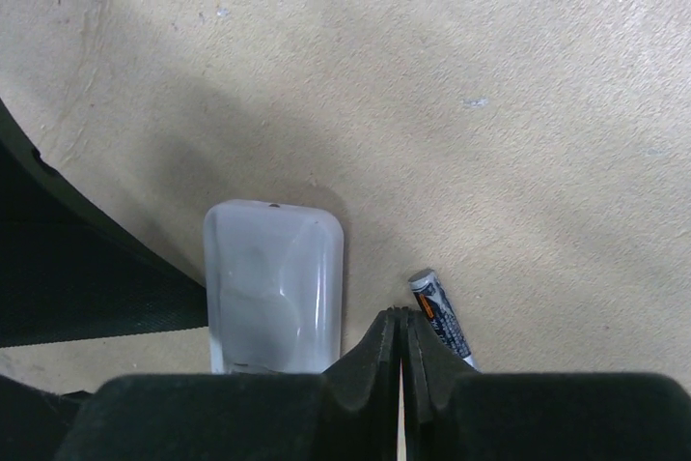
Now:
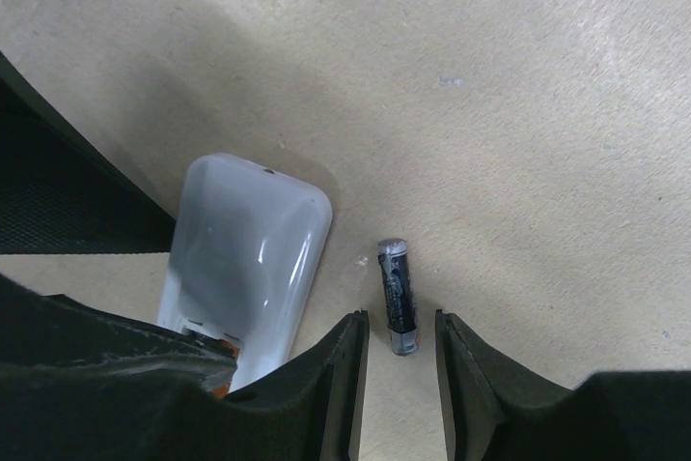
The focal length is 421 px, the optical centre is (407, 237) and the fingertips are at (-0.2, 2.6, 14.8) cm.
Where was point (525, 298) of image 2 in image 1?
[577, 319]
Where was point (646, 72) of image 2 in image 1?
[689, 66]
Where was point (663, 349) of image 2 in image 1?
out of view
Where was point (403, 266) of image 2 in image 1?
[442, 295]
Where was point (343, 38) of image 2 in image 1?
[362, 73]
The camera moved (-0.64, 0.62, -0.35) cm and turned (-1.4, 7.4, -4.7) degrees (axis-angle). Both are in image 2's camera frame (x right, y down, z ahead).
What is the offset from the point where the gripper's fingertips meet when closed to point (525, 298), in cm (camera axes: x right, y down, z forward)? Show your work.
Match in image 1: (577, 319)
Lens distortion: small
Corrected for the turn = (577, 319) rotated by (1.4, -7.4, 4.7) degrees = (510, 316)
Disparity in y = 316 - 298 = 18 px
Pixels from centre = 316 - 237 = 79 px
Depth = (focal length · move down - pixels from centre · move ahead) / disparity = (421 · 0.62 - 79 · (-0.35)) / 18 = (261.02 - (-27.65)) / 18 = 288.67 / 18 = 16.0 cm
Right of the camera = (x - centre x) · depth / focal length = (525 - 407) · 16.0 / 421 = 4.5 cm
Down from the camera = (y - centre y) · depth / focal length = (298 - 237) · 16.0 / 421 = 2.3 cm
Offset = (right, down, depth) - fingertips = (4.5, 2.3, 16.0) - (-0.2, 2.6, 14.8) = (4.7, -0.3, 1.2) cm
Would closing now pinch that exact spot? maybe
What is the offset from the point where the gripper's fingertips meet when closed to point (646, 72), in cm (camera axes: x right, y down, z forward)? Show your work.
Match in image 1: (689, 66)
Lens distortion: small, but the point shifts too little to triangulate reliably
Depth ≈ 13.0 cm
Right of the camera ≈ 7.5 cm
Down from the camera ≈ -5.2 cm
Offset = (right, down, depth) - fingertips = (7.5, -5.2, 13.0) - (-0.2, 2.6, 14.8) = (7.7, -7.8, -1.8) cm
Would closing now pinch that exact spot? no
